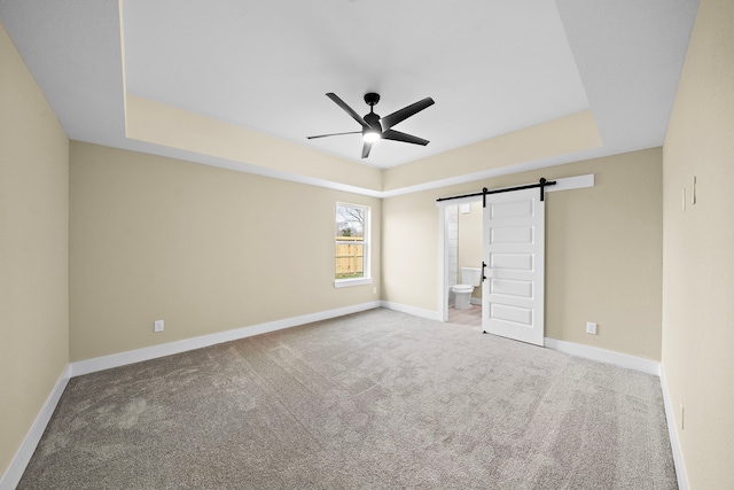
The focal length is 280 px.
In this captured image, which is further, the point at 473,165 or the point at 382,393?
the point at 473,165

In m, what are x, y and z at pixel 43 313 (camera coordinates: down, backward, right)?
(0.51, -2.12, -2.42)

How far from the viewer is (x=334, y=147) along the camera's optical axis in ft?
14.1

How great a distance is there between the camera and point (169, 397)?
7.95ft

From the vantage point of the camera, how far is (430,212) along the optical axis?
5.09m

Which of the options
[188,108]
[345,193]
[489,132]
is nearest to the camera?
[188,108]

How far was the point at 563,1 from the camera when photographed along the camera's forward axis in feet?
4.29

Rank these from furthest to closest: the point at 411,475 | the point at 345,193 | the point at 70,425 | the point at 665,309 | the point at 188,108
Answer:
1. the point at 345,193
2. the point at 188,108
3. the point at 665,309
4. the point at 70,425
5. the point at 411,475

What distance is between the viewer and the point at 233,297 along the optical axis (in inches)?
155

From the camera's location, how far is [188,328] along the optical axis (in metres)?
3.54

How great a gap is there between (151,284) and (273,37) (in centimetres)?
295

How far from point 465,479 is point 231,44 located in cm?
326

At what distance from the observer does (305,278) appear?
471 cm

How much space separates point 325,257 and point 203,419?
3.11 metres

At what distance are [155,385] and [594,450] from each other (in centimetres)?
354

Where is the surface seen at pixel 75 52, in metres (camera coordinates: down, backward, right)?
(-1.12, -1.64, -1.69)

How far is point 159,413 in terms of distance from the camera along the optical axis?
2193mm

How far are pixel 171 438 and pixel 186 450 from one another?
0.20 metres

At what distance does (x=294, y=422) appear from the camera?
2.09 meters

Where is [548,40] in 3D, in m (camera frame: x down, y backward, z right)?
(-1.46, -2.03, 1.30)

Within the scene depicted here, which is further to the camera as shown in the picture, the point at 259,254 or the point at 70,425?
the point at 259,254

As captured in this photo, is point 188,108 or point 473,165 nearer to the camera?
point 188,108

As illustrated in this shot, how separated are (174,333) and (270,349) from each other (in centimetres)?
115
